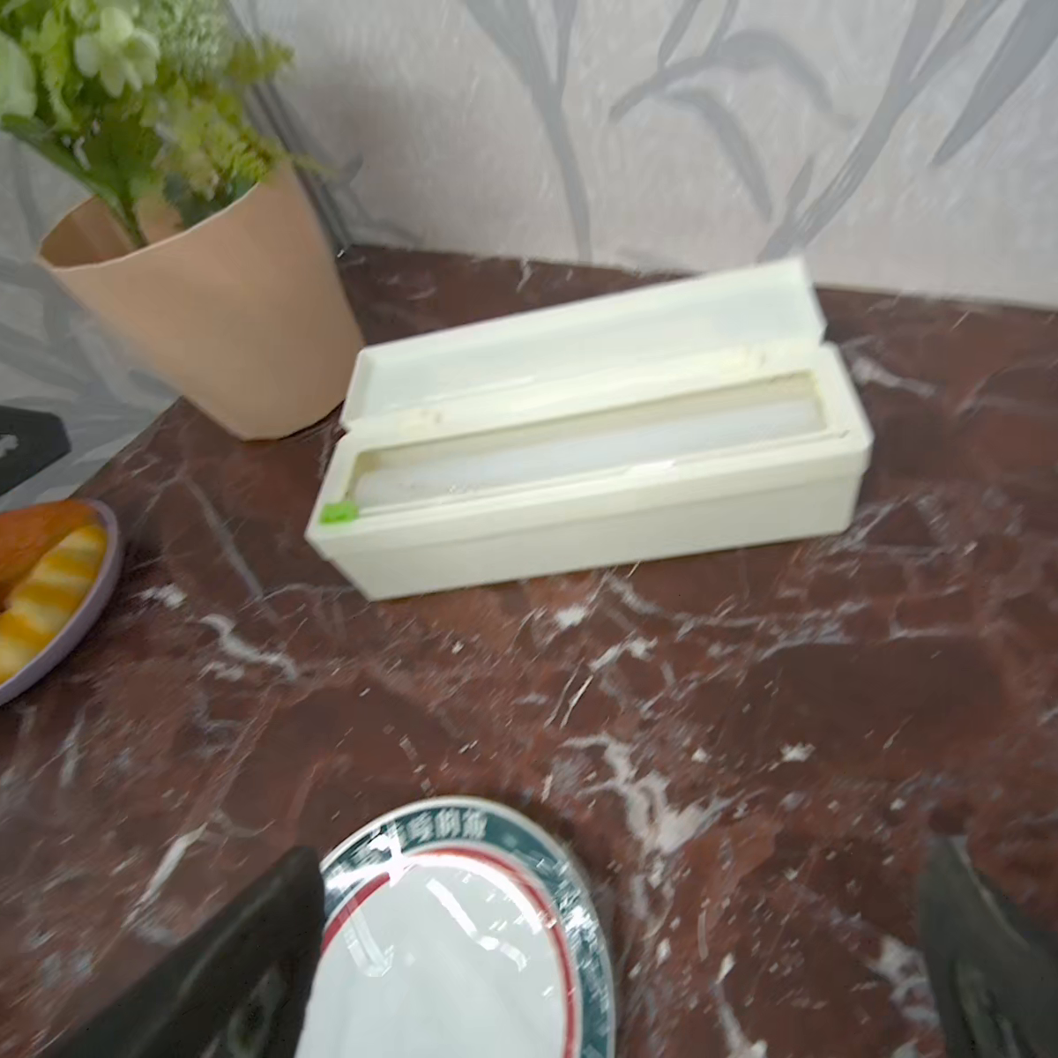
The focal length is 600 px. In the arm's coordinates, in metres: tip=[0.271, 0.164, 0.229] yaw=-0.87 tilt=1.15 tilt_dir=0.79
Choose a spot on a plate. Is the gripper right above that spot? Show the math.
Plate: at (468, 960)
Where the gripper would land: (719, 983)
Gap right in the picture: about -0.117 m
Gap up in the picture: about 0.009 m
Picture right, in the arm's axes = (cos(yaw), sin(yaw)) = (cos(-0.87), sin(-0.87)) = (0.645, -0.764)
Picture up, in the arm's axes = (-sin(yaw), cos(yaw)) = (0.764, 0.645)
Move = gap right * picture right + gap up * picture up = -0.117 * (0.645, -0.764) + 0.009 * (0.764, 0.645) = (-0.069, 0.095) m
Target = tip + move = (0.271, 0.164) + (-0.069, 0.095) = (0.202, 0.259) m
Distance to move = sqrt((-0.069)^2 + 0.095^2) = 0.117 m
Lined up (within 0.02 m)? 0.117 >= 0.02, so no
